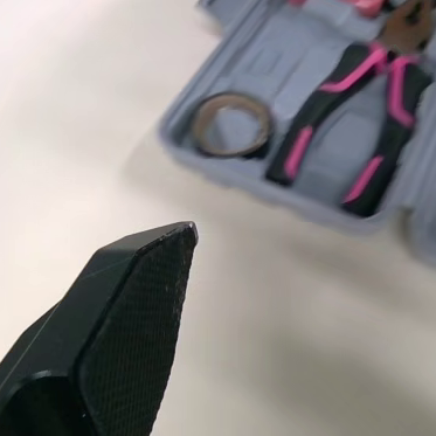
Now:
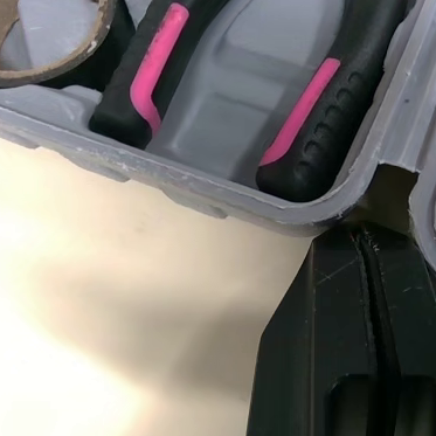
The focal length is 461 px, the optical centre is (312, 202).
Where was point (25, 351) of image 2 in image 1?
[104, 223]
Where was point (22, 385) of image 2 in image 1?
[102, 236]
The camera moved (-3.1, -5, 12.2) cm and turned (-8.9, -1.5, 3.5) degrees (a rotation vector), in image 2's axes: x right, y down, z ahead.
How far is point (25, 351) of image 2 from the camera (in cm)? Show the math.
Same point in image 1: (104, 223)
Lens distortion: too large to triangulate
Depth by eye ≈ 9.8 cm
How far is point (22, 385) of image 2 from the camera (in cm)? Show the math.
Same point in image 1: (102, 236)
Lens distortion: small
Corrected for the turn = (102, 236) rotated by (8.9, 1.5, -3.5) degrees = (117, 177)
Shift in y = 177 − 385 = -208 px
Pixels from centre = 177 − 202 = -25 px
Depth = (focal length × move down − pixels from centre × move ahead) ÷ shift = (461 × (-5) − (-25) × 12.2) ÷ (-208) = (-2305 − (-305)) ÷ (-208) = -2000 ÷ (-208) = 9.6 cm
